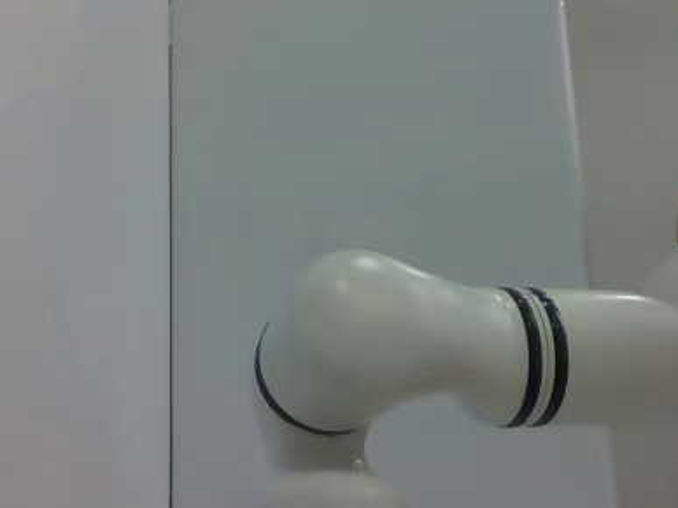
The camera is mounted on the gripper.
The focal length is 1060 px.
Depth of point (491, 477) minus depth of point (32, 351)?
~13.4 centimetres.
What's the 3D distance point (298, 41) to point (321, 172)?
~14.1 centimetres.
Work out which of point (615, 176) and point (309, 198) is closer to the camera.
Point (309, 198).
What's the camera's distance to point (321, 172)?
~102.1 centimetres.
